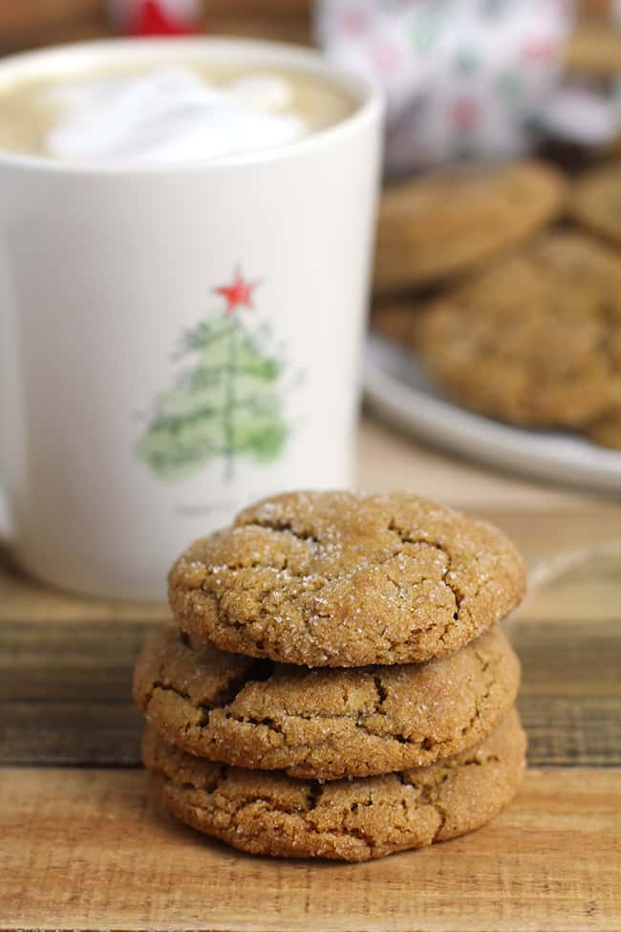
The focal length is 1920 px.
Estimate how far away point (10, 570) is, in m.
0.478
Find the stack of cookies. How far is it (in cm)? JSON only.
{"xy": [337, 679], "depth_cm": 36.0}
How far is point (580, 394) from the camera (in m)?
0.507
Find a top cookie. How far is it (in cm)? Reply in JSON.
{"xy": [347, 580], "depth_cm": 35.8}
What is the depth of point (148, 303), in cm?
42.3
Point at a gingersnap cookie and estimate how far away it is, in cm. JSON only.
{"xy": [323, 707], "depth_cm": 35.6}
